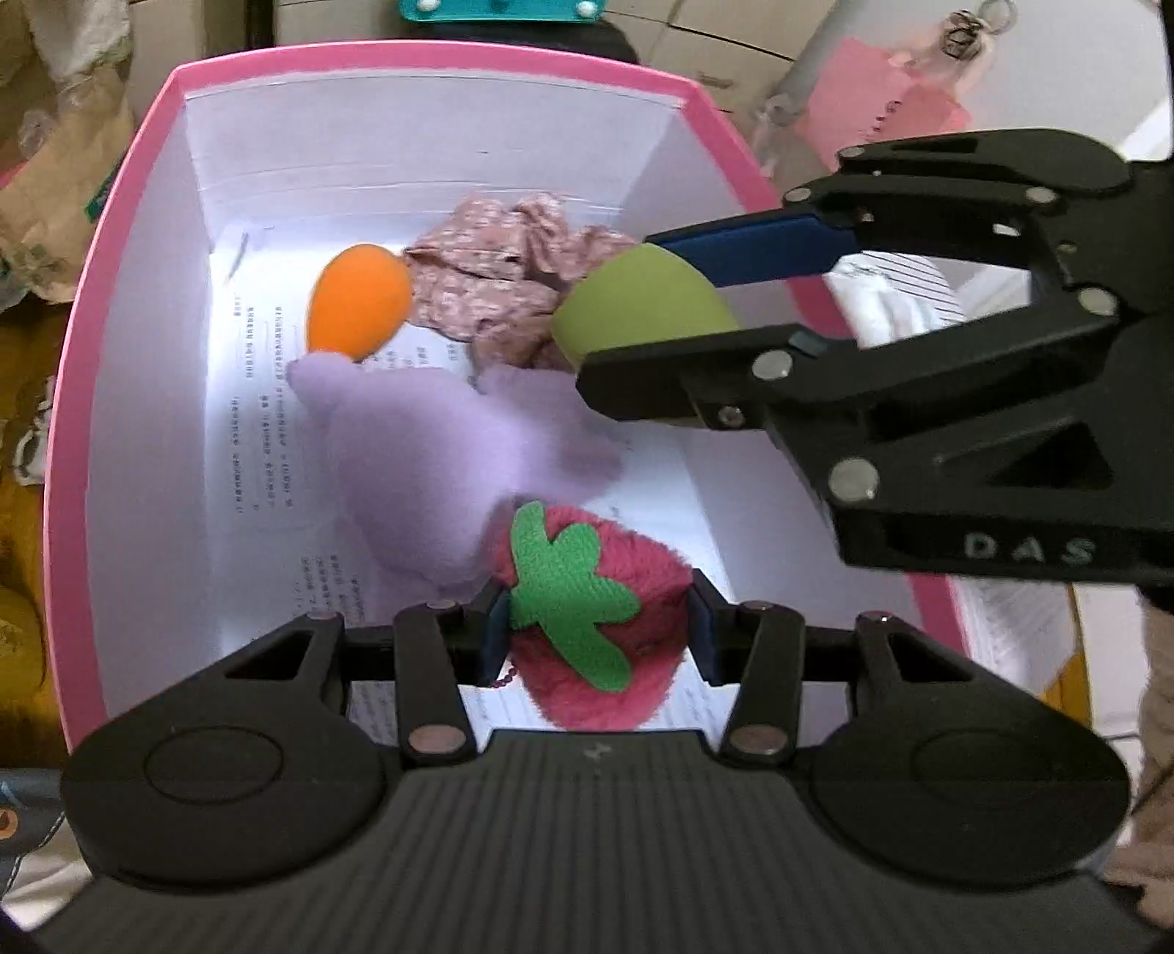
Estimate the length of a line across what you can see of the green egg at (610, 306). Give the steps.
Physical size ≈ 3.8 cm
Edge pixels: (552, 321), (709, 282)
Size in pixels = √((709 − 552)² + (321 − 282)²) = 162 px
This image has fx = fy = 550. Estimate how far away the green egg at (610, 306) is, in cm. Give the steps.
Distance from the camera = focal length × physical size ÷ size in pixels = 550 × 3.8 ÷ 162 = 12.9 cm
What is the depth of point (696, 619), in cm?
12.4
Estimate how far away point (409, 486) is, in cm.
16.3
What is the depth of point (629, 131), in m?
0.206
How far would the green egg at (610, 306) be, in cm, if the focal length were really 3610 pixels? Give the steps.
Distance from the camera = focal length × physical size ÷ size in pixels = 3610 × 3.8 ÷ 162 = 84.7 cm
